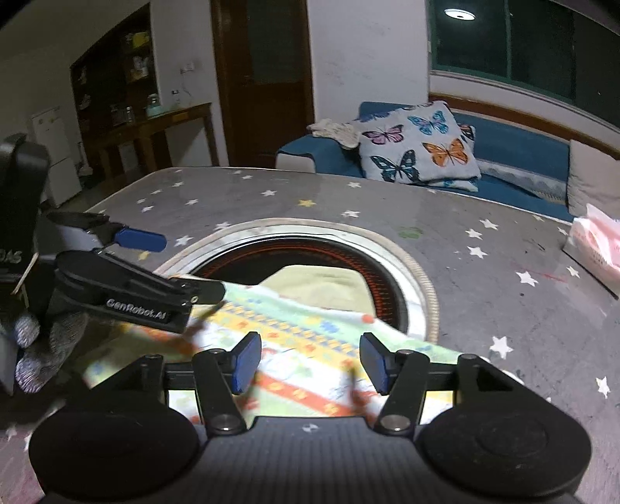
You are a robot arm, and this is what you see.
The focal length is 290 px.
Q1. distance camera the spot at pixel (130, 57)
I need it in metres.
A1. 2.16

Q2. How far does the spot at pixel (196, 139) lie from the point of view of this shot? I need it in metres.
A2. 2.37

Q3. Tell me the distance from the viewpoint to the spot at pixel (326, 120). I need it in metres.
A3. 1.48

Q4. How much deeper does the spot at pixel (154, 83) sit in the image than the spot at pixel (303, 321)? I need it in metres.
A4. 1.94

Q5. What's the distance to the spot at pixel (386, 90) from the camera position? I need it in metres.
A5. 1.56

